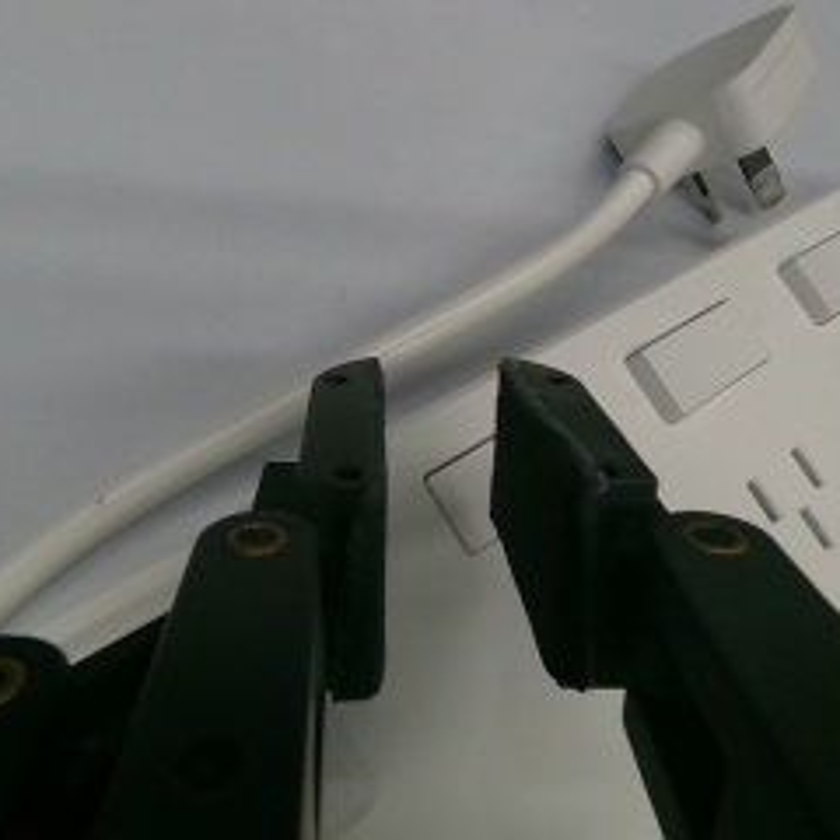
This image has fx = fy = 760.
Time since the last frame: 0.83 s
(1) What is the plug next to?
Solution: The plug is next to the white power strip.
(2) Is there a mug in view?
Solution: No, there is no mug in view.
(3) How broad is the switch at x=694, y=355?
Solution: about 1.4 cm
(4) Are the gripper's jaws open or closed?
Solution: Open
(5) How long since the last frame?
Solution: It has been 0.83 s since the last frame.
